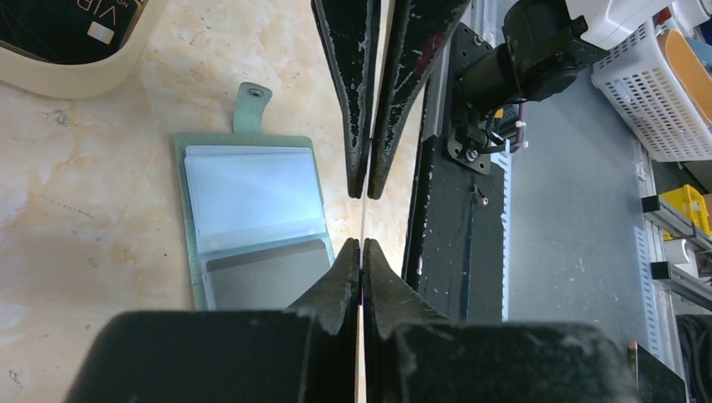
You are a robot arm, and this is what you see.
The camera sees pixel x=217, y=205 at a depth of 0.242 m.
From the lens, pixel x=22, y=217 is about 0.191 m away.
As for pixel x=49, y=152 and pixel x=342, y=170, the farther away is pixel x=342, y=170.
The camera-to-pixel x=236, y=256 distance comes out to 0.241 m.
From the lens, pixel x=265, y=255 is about 0.252 m away.
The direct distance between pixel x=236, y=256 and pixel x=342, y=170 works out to 0.119 m.
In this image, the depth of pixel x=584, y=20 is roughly 0.294 m.
